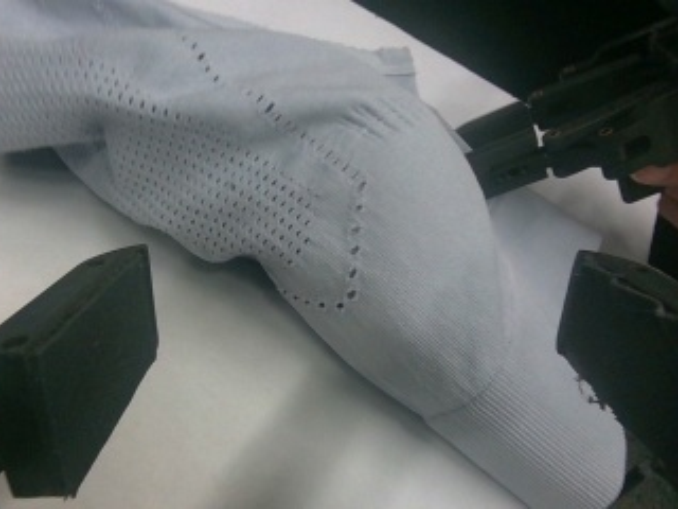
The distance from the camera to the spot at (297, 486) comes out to 14.6 centimeters.
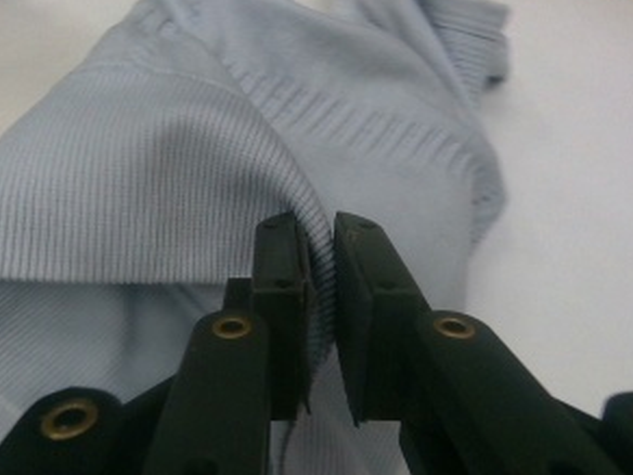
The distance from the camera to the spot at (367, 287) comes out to 7.8 centimeters.
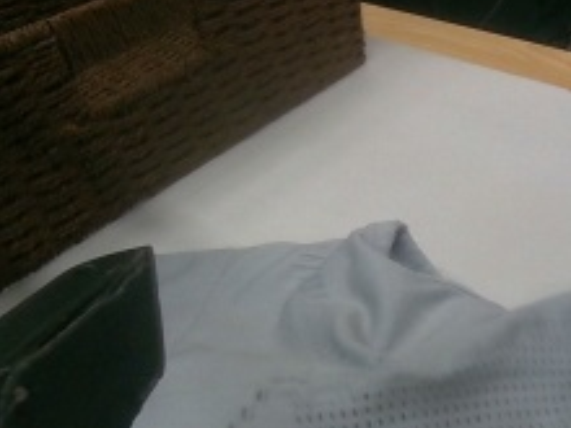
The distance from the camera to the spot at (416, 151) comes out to 36.4 centimeters.
